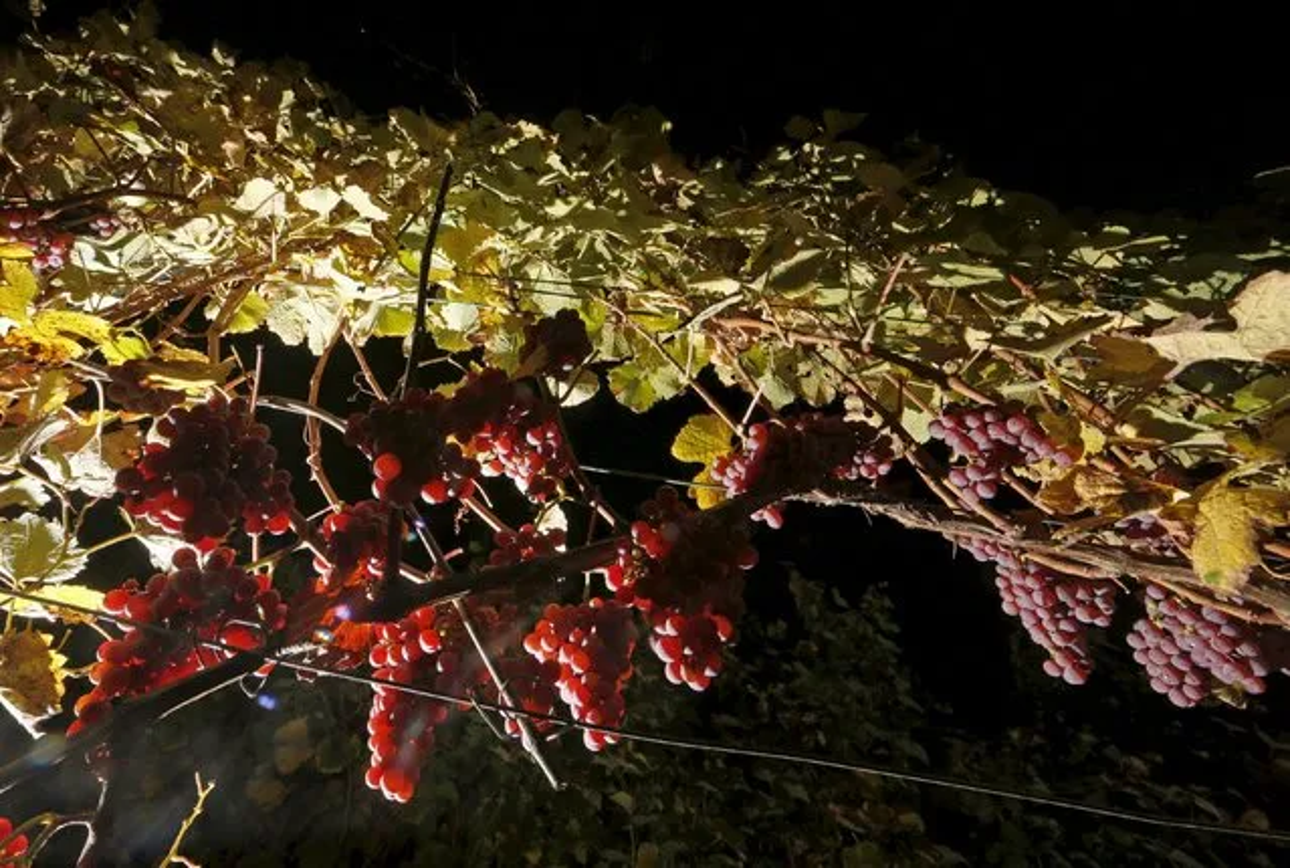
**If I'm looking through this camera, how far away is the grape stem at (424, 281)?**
about 66.2 centimeters

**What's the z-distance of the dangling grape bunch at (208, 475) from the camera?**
about 71.1 centimeters

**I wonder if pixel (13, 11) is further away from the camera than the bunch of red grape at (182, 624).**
yes

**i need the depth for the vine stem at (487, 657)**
about 73.7 centimeters

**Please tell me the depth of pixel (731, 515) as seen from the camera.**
about 75.2 centimeters

